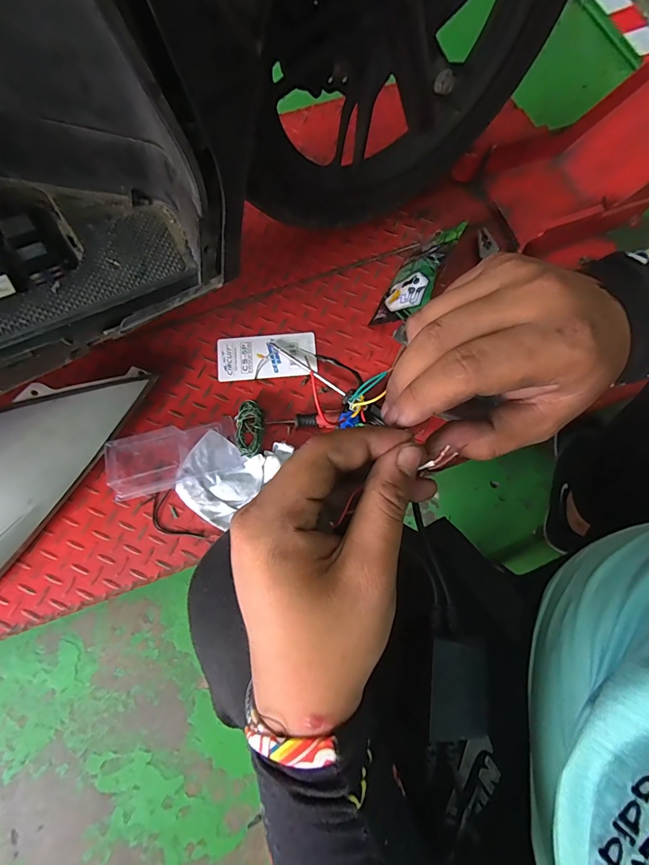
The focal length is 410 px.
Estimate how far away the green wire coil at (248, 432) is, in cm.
56.4
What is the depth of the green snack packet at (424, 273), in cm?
59.5
